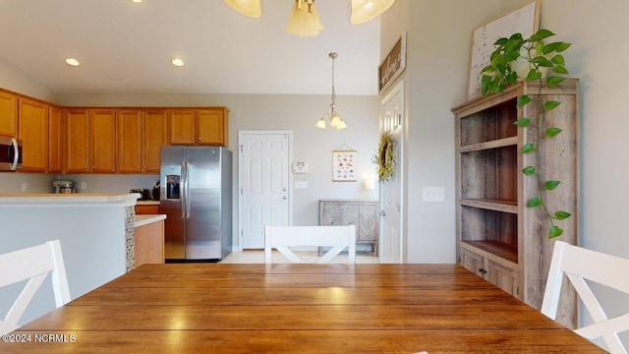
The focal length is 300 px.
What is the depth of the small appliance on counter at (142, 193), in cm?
469.1
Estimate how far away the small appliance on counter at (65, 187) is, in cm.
462.9
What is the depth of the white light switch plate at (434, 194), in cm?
230.3
